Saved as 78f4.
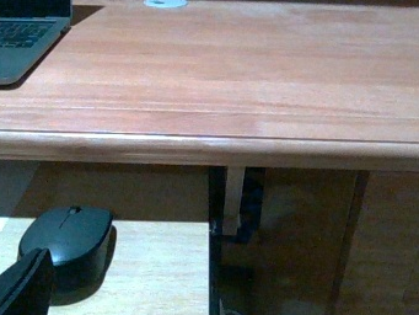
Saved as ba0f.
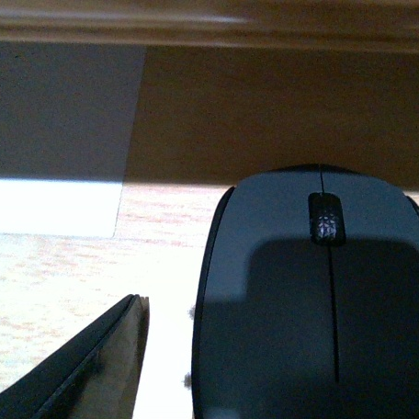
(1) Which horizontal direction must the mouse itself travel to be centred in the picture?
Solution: left
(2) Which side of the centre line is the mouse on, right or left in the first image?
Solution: left
